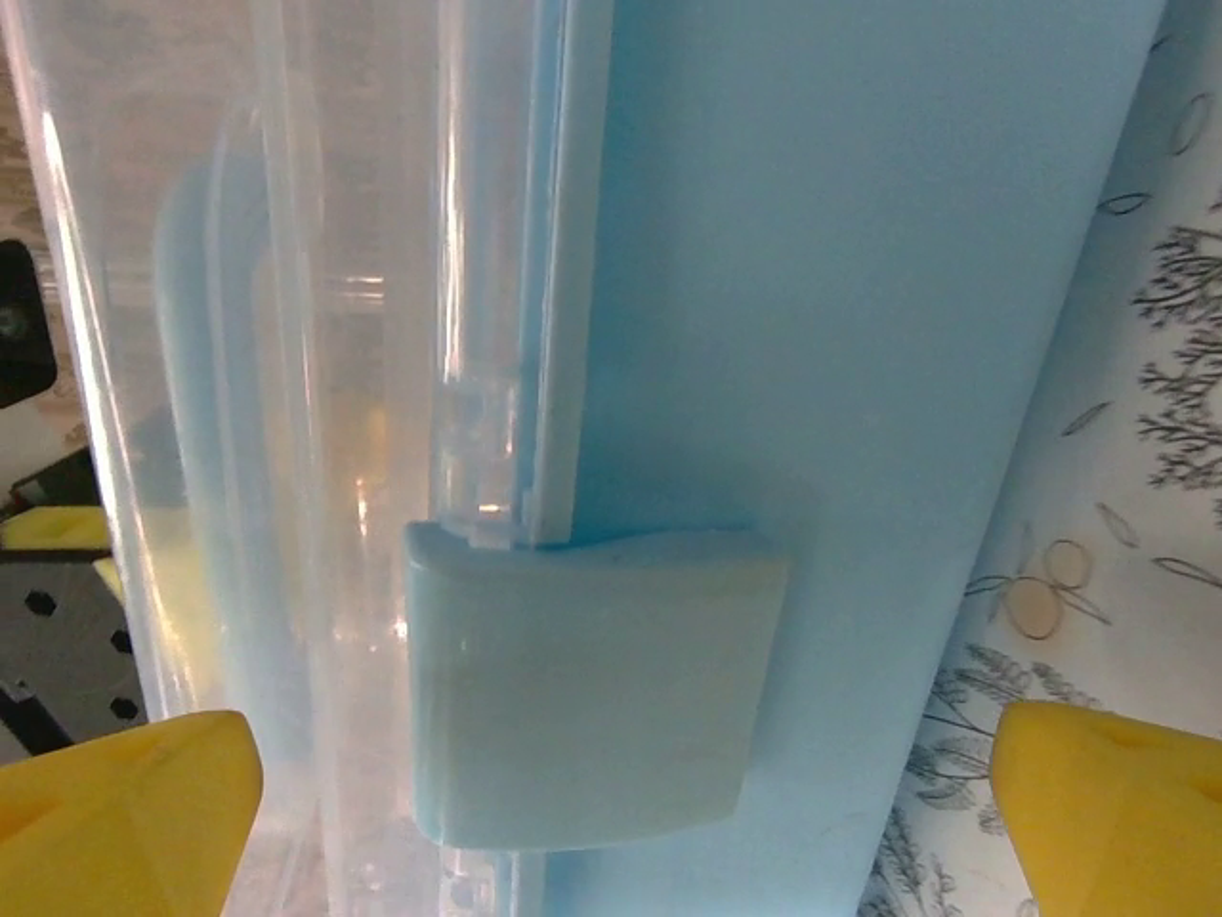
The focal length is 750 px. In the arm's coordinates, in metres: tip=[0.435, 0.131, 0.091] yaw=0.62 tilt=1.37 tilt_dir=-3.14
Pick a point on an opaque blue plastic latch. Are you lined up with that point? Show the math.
Opaque blue plastic latch: pixel (587, 640)
Spot straight below the gripper: (626, 742)
Gap right in the picture ~ 0.012 m (measured parallel to the ground, though from here the point appears left of the landing spot)
Gap up in the picture ~ 0.013 m
Picture right, in the arm's axes = (cos(yaw), sin(yaw)) = (cos(0.62), sin(0.62)) = (0.814, 0.581)
Picture up, in the arm's axes = (-sin(yaw), cos(yaw)) = (-0.581, 0.814)
Move = gap right * picture right + gap up * picture up = 0.012 * (0.814, 0.581) + 0.013 * (-0.581, 0.814) = (0.002, 0.018) m
Goal = tip + move = (0.435, 0.131) + (0.002, 0.018) = (0.437, 0.149) m
Distance to move = sqrt(0.002**2 + 0.018**2) = 0.018 m
Lined up (within 0.02 m)? 0.018 < 0.02, so yes
